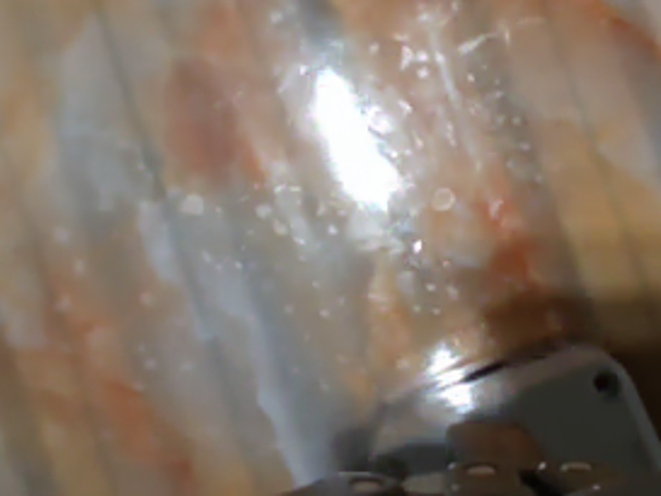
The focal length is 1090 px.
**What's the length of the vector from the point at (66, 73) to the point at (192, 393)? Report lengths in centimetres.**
As the crow flies, the point at (66, 73) to the point at (192, 393) is 11.3 cm.

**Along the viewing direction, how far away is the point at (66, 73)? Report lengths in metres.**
The point at (66, 73) appears at a camera distance of 0.358 m.

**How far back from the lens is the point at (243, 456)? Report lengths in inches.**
Relative to the camera, the point at (243, 456) sits at a depth of 14.1 in.

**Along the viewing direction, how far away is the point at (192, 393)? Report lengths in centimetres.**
The z-distance from the camera to the point at (192, 393) is 35.8 cm.

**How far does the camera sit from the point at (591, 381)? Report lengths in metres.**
In this image, the depth of the point at (591, 381) is roughly 0.281 m.

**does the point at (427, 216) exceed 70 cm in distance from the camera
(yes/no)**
no

